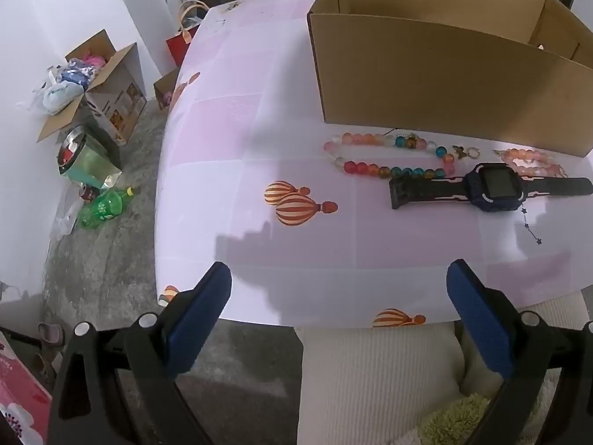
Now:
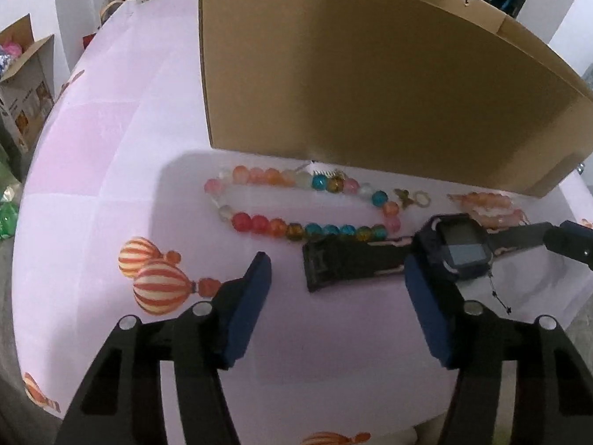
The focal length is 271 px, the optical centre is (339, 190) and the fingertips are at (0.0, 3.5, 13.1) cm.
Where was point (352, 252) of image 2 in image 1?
[420, 185]
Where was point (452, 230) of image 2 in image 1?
[491, 173]
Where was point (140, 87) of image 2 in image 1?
[259, 82]
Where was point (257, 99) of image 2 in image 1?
[354, 91]
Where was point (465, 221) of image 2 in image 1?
[503, 168]
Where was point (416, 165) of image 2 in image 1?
[470, 129]
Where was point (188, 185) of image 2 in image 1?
[311, 147]
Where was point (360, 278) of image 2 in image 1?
[426, 201]
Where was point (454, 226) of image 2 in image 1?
[493, 170]
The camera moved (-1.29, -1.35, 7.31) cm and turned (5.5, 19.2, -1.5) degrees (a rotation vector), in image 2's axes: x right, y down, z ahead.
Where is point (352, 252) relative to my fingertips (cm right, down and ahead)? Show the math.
Same point in image 1: (420, 185)
Lens distortion: small
Without the rotation = (420, 185) rotated by (-5.5, -19.2, 1.5) degrees = (327, 212)
Parallax in y = 212 - 252 = -40 px
Pixels from centre = 212 - 190 = 22 px
Depth = (focal length * move down - pixels from centre * move ahead) / parallax = (271 * (-1.35) - 22 * 7.31) / (-40) = (-365.85 - 160.82) / (-40) = -526.67 / (-40) = 13.2 cm
Right of the camera = (x - centre x) * depth / focal length = (352 - 339) * 13.2 / 271 = 0.6 cm
Down from the camera = (y - centre y) * depth / focal length = (252 - 190) * 13.2 / 271 = 3.0 cm
From the fingertips = (right, down, depth) - fingertips = (0.6, 3.0, 13.2) - (0.0, 3.5, 13.1) = (0.6, -0.5, 0.1) cm
Between the fingers? yes
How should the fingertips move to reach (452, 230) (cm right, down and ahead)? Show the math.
Same point in image 1: (491, 173)
Lens distortion: too large to triangulate
Estimated depth ≈ 14.2 cm
Right of the camera ≈ 6.4 cm
Down from the camera ≈ 2.3 cm
From the fingertips = (right, down, depth) - fingertips = (6.4, 2.3, 14.2) - (0.0, 3.5, 13.1) = (6.4, -1.2, 1.1) cm
Between the fingers? no
